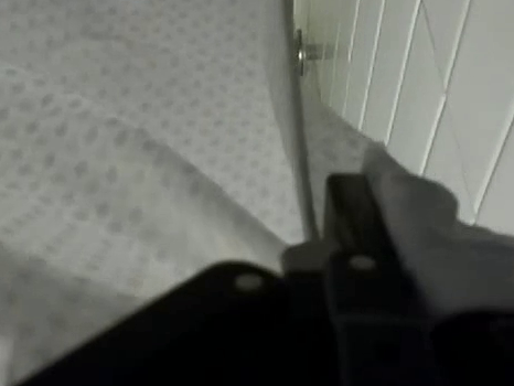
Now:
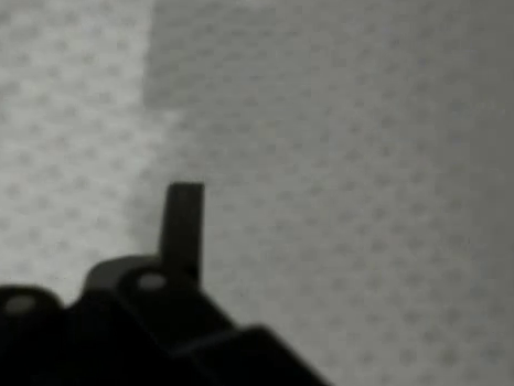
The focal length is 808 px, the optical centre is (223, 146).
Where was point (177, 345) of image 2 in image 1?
on the gripper
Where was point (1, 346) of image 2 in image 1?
on the gripper
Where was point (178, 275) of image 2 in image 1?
on the gripper
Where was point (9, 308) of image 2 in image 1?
on the gripper
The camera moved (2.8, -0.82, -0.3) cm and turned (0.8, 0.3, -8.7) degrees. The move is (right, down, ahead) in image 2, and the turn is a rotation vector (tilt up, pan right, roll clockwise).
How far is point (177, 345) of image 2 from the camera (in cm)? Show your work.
Same point in image 1: it moves with the camera, so can't triangulate
Depth ≈ 10.3 cm
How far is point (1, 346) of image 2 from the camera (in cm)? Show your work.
Same point in image 1: it moves with the camera, so can't triangulate
Depth ≈ 10.4 cm
